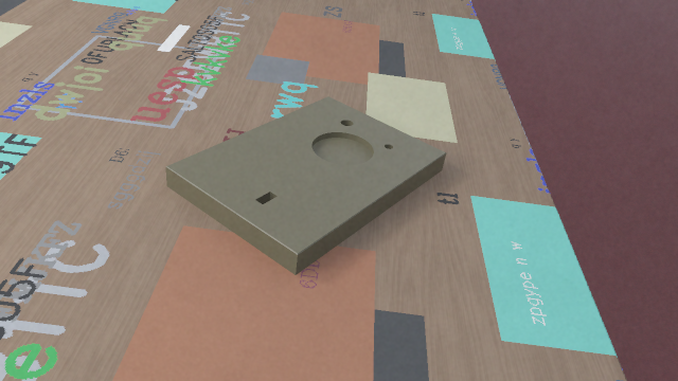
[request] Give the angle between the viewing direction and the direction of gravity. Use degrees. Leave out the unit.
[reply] 55
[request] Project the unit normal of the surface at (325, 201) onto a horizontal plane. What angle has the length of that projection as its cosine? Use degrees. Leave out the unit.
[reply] 90
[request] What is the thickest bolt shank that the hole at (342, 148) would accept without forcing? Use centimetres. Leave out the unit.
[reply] 4.2
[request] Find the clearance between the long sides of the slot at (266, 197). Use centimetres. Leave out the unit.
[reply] 0.6
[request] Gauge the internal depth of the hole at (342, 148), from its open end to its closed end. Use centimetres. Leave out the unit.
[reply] 0.4
